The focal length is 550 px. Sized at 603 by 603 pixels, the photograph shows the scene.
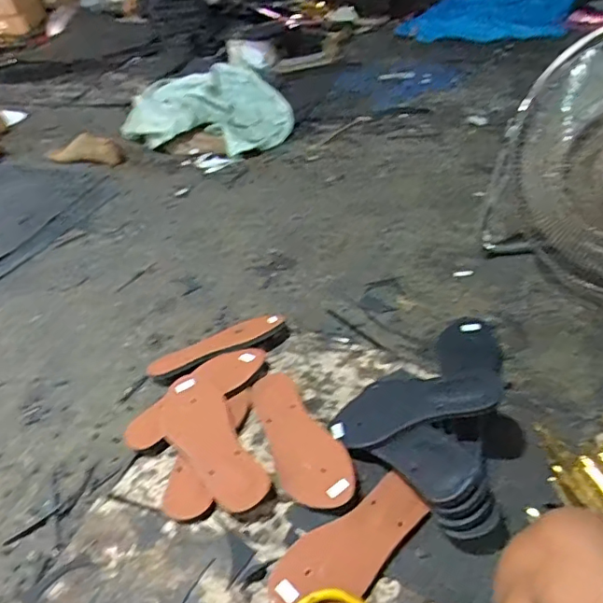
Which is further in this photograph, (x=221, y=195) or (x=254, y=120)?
(x=254, y=120)

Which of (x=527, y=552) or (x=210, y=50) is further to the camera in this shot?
(x=210, y=50)

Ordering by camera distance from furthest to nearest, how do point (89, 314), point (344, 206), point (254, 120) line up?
point (254, 120) → point (344, 206) → point (89, 314)

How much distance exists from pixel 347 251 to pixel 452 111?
0.883 m

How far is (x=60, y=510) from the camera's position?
750 mm

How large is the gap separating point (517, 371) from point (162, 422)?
21.78 inches

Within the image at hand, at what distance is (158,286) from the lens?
114.6cm

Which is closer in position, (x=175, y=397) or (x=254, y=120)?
(x=175, y=397)

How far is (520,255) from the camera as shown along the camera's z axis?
1.101 meters

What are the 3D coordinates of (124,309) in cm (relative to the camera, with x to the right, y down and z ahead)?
(-35.0, 1.6, 108.8)

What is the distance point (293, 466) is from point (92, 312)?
1.887 feet

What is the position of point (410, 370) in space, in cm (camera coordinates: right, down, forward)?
(17.3, 10.9, 87.7)

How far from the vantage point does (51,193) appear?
151.8 cm

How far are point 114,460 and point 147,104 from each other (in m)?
1.380

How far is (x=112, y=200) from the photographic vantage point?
146.3 cm

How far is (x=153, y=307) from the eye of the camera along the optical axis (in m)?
1.085

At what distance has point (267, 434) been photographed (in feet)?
2.634

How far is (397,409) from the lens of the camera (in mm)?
763

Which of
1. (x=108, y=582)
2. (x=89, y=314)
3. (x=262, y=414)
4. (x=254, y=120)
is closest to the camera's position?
(x=108, y=582)

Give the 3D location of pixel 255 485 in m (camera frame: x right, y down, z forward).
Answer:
(-0.059, 0.236, 0.705)

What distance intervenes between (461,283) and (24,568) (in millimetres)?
845

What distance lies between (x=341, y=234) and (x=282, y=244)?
13.3 cm

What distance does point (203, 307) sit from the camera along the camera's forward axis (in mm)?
1088
